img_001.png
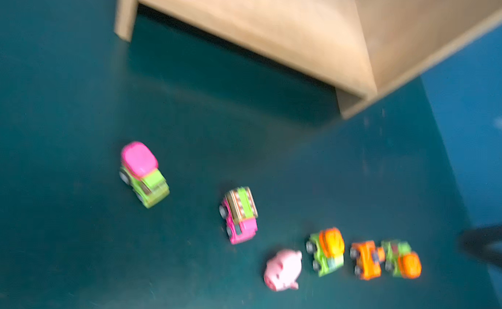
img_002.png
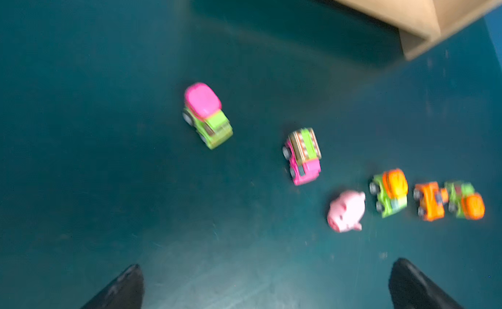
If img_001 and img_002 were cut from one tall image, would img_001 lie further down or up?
up

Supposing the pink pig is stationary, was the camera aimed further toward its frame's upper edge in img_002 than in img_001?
no

